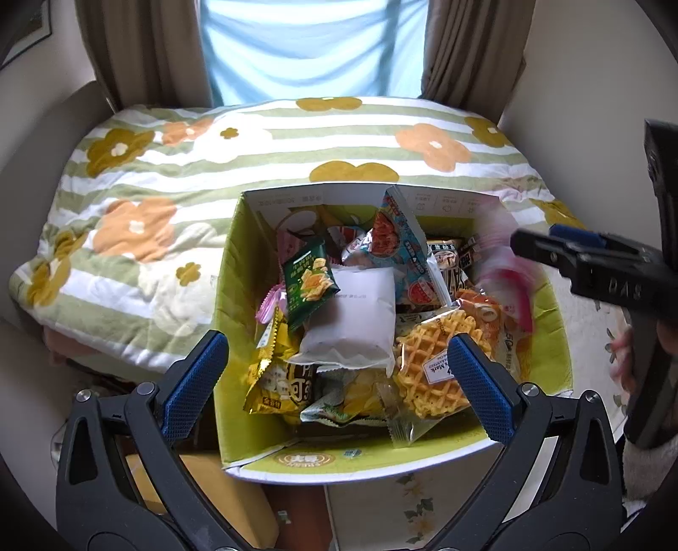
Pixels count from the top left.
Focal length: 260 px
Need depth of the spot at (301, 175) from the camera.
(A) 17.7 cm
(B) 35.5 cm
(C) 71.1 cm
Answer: (C)
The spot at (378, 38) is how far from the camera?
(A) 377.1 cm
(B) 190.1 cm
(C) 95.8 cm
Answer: (C)
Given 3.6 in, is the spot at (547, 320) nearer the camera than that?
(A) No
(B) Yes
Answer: (A)
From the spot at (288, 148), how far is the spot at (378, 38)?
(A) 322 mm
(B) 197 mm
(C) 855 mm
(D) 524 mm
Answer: (C)
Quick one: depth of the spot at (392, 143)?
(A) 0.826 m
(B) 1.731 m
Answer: (A)
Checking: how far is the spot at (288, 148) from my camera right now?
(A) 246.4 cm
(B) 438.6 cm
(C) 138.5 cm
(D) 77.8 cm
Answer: (D)
